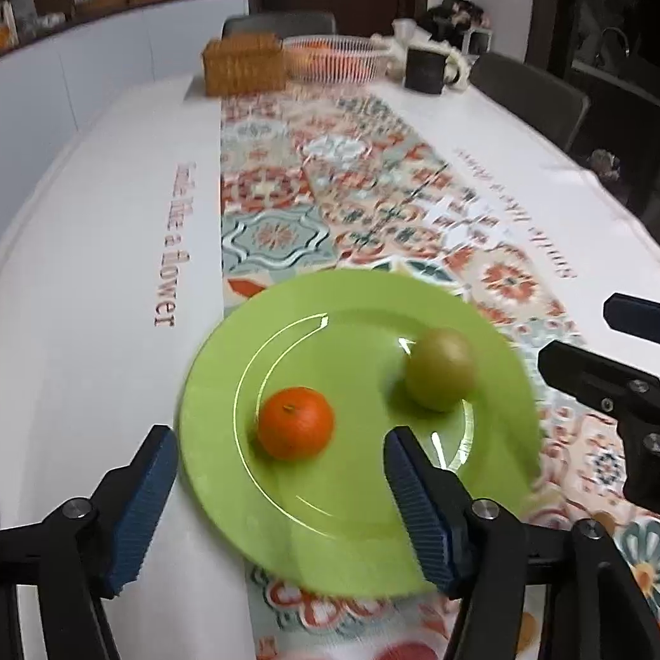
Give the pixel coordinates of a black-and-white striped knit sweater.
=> This photo doesn't show any black-and-white striped knit sweater.
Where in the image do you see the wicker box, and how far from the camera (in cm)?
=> (x=244, y=65), 61.2 cm
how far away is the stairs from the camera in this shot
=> I don't see the stairs anywhere in the frame.
